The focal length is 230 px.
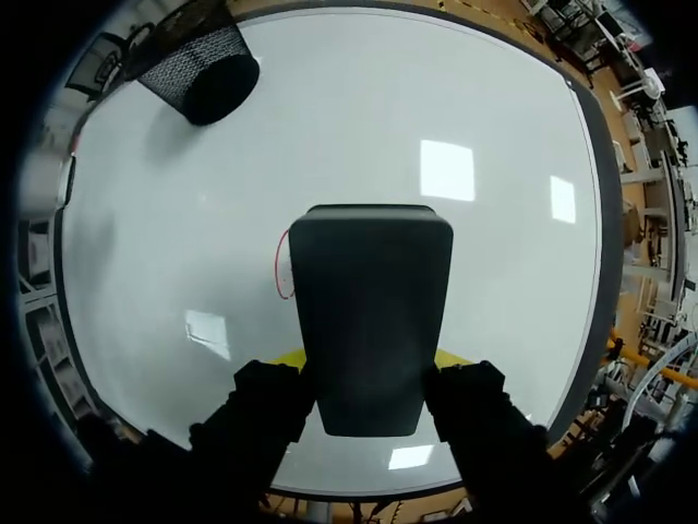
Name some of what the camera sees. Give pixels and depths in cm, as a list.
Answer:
- eraser (372,318): 7.3 cm

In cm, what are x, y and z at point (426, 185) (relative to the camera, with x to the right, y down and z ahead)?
(4.4, -5.5, 15.4)

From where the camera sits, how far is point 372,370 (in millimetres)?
80

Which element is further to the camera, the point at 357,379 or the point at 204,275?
the point at 204,275

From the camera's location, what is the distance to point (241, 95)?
0.429 ft

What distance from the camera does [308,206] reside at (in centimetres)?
15.0

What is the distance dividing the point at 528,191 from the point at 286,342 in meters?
0.24

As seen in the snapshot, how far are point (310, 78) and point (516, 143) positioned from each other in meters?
0.19

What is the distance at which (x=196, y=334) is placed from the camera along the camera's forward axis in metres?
0.15

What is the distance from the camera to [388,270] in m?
0.07

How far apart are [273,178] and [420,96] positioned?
0.13 m

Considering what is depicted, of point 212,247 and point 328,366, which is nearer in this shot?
point 328,366

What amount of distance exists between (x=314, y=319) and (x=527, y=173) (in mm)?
208

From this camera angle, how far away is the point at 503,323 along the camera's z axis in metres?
0.17

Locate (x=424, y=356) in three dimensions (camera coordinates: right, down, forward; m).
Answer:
(0.022, 0.035, 0.079)

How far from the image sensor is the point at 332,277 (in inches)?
2.72

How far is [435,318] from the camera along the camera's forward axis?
74 millimetres
